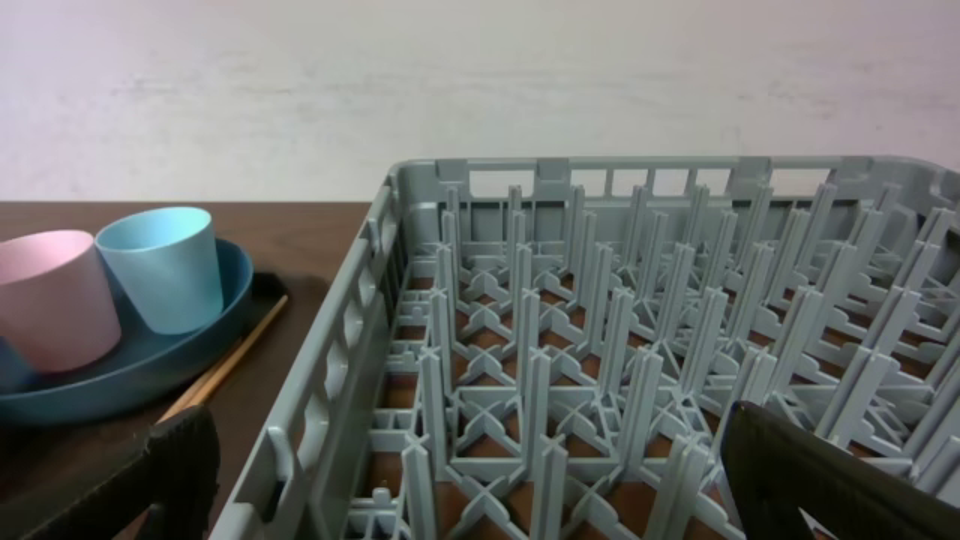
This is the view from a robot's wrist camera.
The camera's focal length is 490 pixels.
What's the length of the vector from the light blue cup @ column 171, row 255 to the wooden chopstick @ column 204, row 384 in cm? Number only. 9.2
How long is the light blue cup, as best you can tell in cm? Number only. 9.9
How far does the camera sit from the light blue cup in cm? Number only. 33.6
